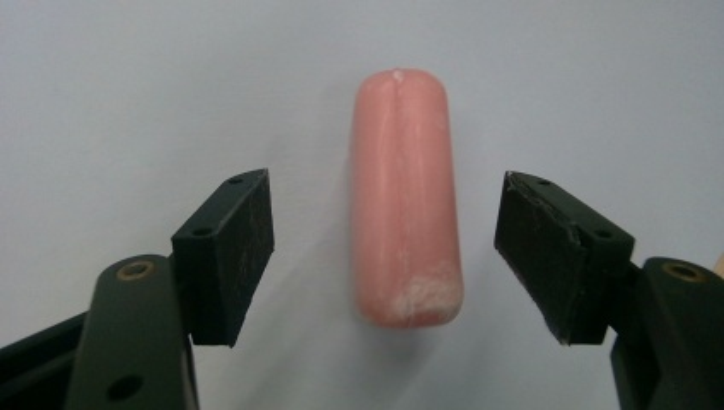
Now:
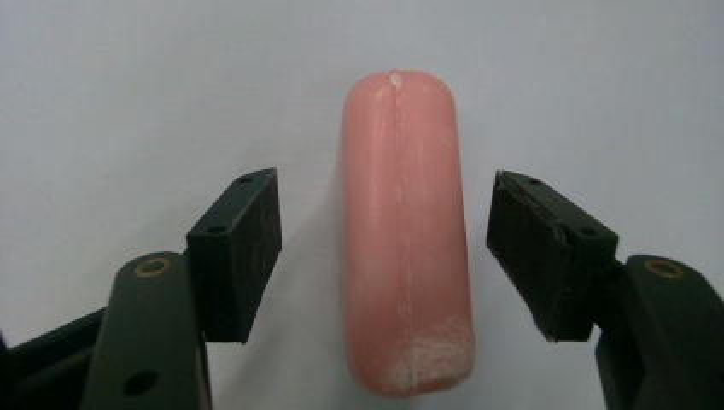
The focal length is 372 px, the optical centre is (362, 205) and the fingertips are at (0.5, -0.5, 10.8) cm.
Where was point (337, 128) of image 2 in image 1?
[348, 125]
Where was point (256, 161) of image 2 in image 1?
[274, 156]
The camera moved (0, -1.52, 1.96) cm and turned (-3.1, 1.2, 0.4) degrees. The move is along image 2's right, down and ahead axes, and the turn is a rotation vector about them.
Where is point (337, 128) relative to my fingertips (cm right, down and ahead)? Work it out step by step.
Same point in image 1: (348, 125)
Lens distortion: small
Corrected for the turn = (348, 125) rotated by (3.1, -1.2, -0.4) degrees = (339, 104)
Disparity in y = 104 - 128 = -24 px
Pixels from centre = 104 - 205 = -101 px
Depth = (focal length · move down - pixels from centre · move ahead) / disparity = (372 · (-1.52) - (-101) · 1.96) / (-24) = (-565.44 - (-197.96)) / (-24) = -367.48 / (-24) = 15.3 cm
Right of the camera = (x - centre x) · depth / focal length = (337 - 362) · 15.3 / 372 = -1.0 cm
Down from the camera = (y - centre y) · depth / focal length = (128 - 205) · 15.3 / 372 = -3.2 cm
From the fingertips = (right, down, depth) - fingertips = (-1.0, -3.2, 15.3) - (0.5, -0.5, 10.8) = (-1.5, -2.7, 4.5) cm
If I closed now, would that point be between the fingertips? no
